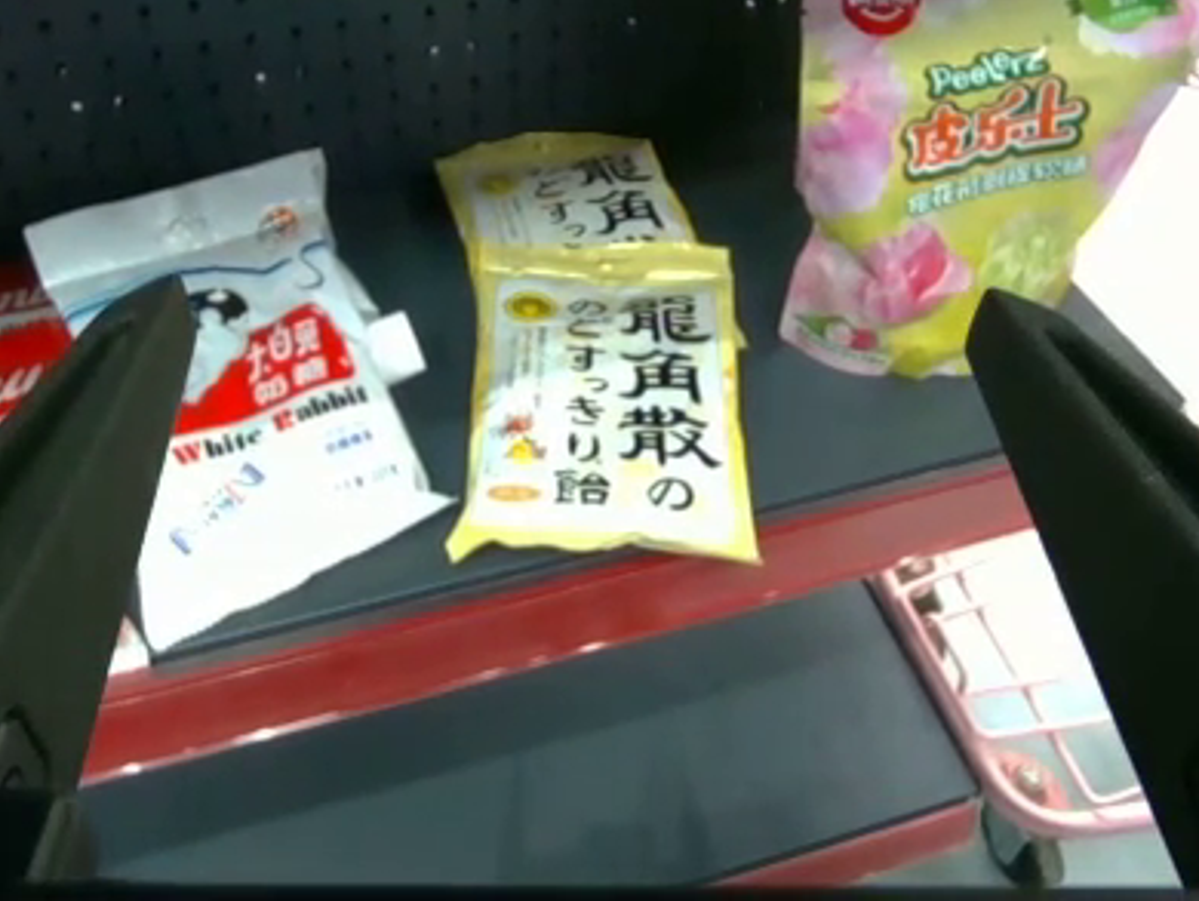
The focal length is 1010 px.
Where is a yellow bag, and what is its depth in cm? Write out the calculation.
Pixel: (607, 468)
Edge pixels: (474, 402), (736, 402)
Span in the image = 736 - 474 = 262 px
Real span: about 12.2 cm
Depth = focal length * real span / span in the image = 1010 * 12.2 / 262 = 47.0 cm
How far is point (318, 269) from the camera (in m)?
0.49
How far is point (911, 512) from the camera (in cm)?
48.2
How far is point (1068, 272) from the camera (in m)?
0.50
